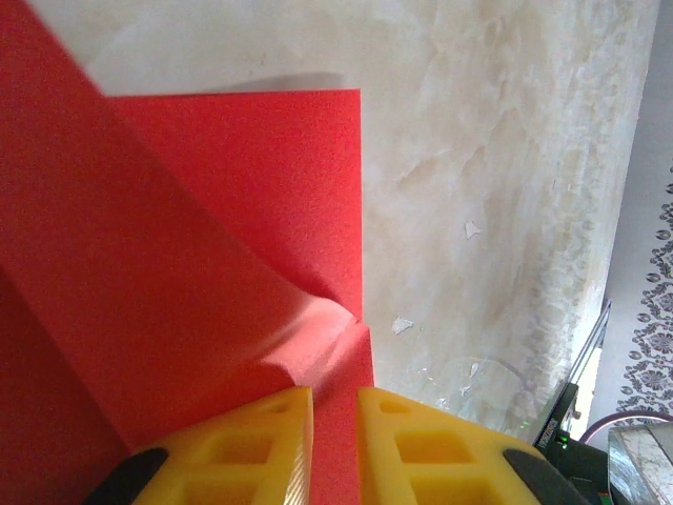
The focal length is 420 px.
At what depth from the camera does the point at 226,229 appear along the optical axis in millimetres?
72

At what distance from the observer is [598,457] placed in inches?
13.60

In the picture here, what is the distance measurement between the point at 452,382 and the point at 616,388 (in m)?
0.59

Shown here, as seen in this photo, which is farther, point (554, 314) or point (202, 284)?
point (554, 314)

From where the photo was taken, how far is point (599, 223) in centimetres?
39.1

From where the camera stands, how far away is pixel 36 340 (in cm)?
5.3

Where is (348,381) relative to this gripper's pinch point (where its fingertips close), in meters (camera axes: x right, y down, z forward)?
(0.004, -0.002, 0.013)

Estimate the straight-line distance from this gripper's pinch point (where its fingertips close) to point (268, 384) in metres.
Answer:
0.02

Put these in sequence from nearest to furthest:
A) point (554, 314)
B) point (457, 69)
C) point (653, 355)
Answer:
point (457, 69)
point (554, 314)
point (653, 355)

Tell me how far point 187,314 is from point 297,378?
0.107 feet

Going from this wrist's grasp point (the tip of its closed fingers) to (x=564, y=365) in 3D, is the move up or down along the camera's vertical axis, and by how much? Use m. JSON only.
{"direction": "down", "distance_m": 0.070}

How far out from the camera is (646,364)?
578 mm

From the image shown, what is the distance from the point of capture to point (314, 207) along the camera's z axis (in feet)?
0.28

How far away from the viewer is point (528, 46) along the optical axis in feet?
0.55

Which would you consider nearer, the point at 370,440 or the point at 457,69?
the point at 370,440

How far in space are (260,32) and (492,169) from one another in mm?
119

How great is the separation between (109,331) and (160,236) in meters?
0.02

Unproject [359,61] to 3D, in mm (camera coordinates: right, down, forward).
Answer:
(7, -43, 92)

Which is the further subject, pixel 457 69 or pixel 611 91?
pixel 611 91

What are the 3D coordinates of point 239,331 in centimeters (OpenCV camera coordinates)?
(-1.7, 1.4, 7.7)

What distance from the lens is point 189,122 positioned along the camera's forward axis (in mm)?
63

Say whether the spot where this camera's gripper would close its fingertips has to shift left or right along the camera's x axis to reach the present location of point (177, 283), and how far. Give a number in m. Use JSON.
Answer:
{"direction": "left", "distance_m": 0.025}

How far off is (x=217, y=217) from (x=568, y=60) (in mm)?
223

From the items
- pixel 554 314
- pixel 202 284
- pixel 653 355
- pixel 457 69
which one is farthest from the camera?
pixel 653 355

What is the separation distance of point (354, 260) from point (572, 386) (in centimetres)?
43.5

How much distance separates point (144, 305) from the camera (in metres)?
0.06

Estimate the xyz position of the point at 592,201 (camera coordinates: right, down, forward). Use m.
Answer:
(0.219, -0.045, 0.341)
